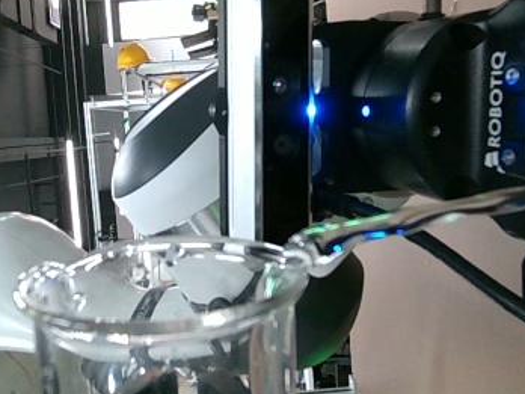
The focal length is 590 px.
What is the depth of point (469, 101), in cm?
22.7
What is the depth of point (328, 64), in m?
0.263
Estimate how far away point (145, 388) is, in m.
0.095
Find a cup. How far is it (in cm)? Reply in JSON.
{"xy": [165, 335], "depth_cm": 9.1}
